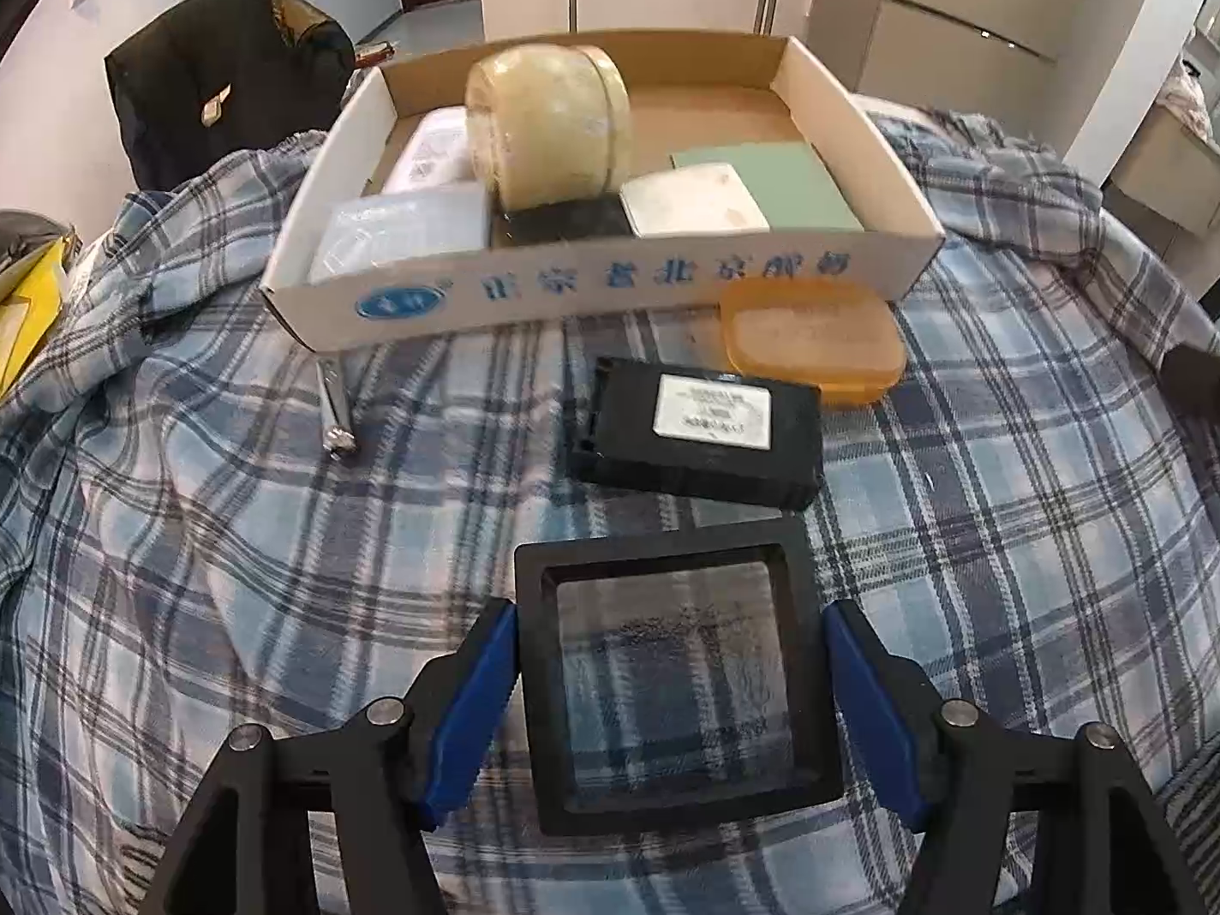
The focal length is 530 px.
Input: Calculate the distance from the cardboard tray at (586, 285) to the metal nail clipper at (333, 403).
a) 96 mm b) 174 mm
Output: a) 96 mm
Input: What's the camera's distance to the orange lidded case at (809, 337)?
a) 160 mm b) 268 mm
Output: a) 160 mm
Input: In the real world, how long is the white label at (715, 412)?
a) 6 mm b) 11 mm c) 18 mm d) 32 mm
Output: d) 32 mm
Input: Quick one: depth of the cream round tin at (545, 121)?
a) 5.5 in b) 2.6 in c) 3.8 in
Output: a) 5.5 in
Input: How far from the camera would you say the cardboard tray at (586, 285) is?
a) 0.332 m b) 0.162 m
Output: b) 0.162 m
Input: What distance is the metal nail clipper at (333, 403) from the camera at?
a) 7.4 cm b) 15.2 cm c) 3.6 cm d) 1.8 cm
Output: b) 15.2 cm
